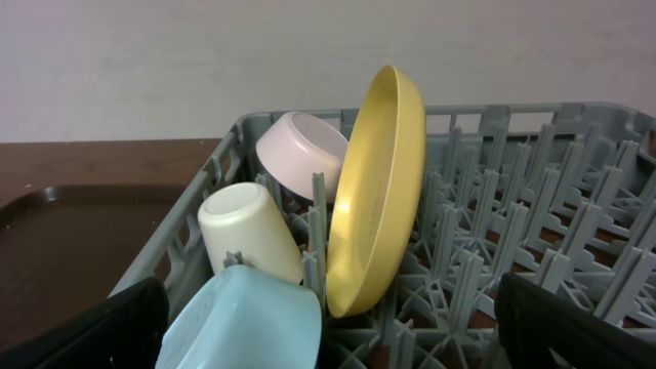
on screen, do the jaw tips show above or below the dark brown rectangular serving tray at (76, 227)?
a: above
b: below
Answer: b
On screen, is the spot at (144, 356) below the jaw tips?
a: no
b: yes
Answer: b
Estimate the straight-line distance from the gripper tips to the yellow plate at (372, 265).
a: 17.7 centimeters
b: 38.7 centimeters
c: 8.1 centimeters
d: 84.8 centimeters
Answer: c
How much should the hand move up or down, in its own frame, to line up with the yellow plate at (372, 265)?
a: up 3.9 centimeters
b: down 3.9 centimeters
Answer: b
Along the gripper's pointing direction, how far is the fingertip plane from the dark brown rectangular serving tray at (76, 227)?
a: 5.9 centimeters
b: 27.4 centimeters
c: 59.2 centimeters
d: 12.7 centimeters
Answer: b
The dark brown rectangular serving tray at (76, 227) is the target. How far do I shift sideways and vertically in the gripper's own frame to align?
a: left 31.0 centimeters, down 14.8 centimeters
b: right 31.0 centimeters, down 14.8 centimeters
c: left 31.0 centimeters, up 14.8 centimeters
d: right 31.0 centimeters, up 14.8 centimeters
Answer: a
